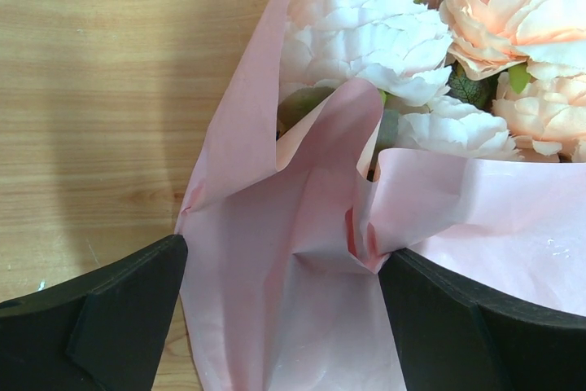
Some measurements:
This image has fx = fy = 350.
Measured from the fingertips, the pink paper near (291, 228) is 17 mm away.
